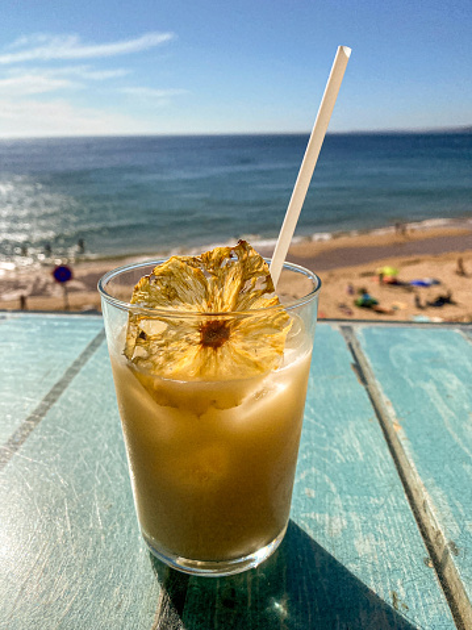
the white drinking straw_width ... 0.6 centimetres
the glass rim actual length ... 8.5 centimetres
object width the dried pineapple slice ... 6.1 centimetres
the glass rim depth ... 31.2 centimetres
